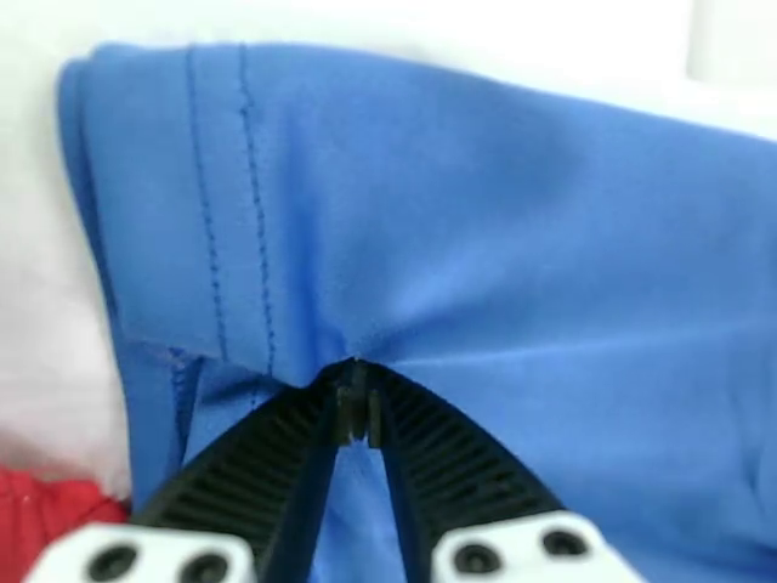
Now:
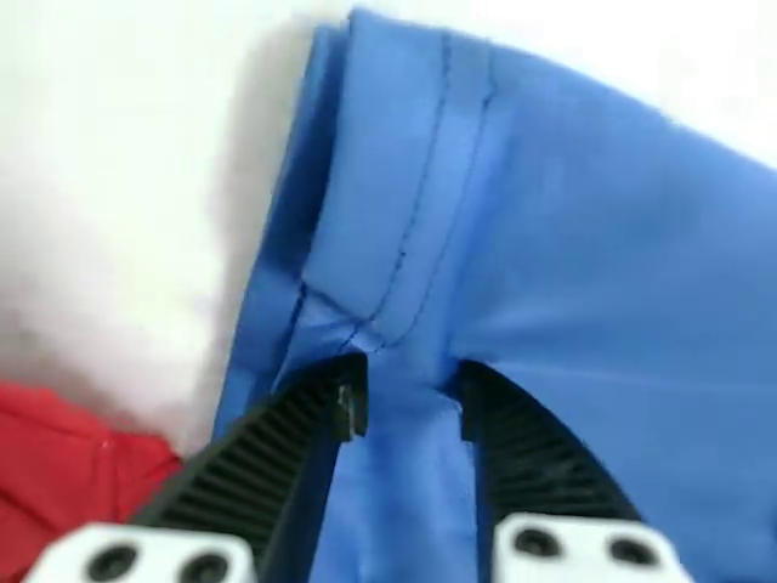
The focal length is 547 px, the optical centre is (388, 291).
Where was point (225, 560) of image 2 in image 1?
on the gripper
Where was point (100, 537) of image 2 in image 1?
on the gripper
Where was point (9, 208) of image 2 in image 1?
out of view
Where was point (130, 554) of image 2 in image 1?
on the gripper
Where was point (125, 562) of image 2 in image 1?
on the gripper
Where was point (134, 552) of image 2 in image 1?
on the gripper
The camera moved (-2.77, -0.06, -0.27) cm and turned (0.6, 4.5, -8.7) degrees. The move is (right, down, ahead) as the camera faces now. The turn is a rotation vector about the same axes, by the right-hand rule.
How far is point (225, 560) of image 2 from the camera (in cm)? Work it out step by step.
In image 1: it moves with the camera, so can't triangulate
Depth ≈ 7.1 cm
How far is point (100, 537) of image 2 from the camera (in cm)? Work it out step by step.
In image 1: it moves with the camera, so can't triangulate
Depth ≈ 7.3 cm
